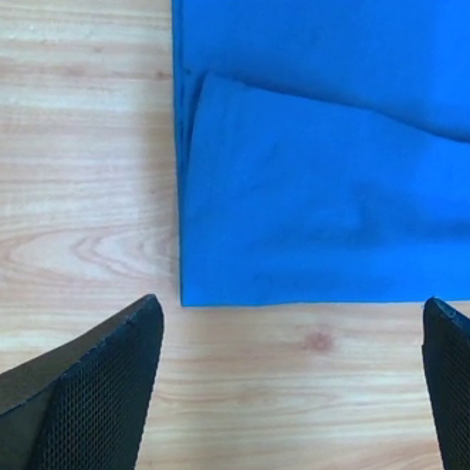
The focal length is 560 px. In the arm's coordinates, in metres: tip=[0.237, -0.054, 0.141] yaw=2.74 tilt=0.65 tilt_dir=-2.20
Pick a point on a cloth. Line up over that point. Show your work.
Cloth: pixel (453, 94)
Where the gripper would land: (249, 218)
Offset right in the picture ≈ 0.102 m
Offset up in the picture ≈ 0.060 m
Picture right, in the arm's axes = (cos(yaw), sin(yaw)) = (cos(2.74), sin(2.74)) = (-0.920, 0.391)
Picture up, in the arm's axes = (-sin(yaw), cos(yaw)) = (-0.391, -0.920)
Move = offset right * picture right + offset up * picture up = 0.102 * (-0.920, 0.391) + 0.060 * (-0.391, -0.920) = (-0.117, -0.015) m
Target = tip + move = (0.237, -0.054) + (-0.117, -0.015) = (0.120, -0.069) m
Length of the move = sqrt((-0.117)^2 + (-0.015)^2) = 0.118 m
Lined up before the move (within 0.02 m)? 0.118 >= 0.02, so no
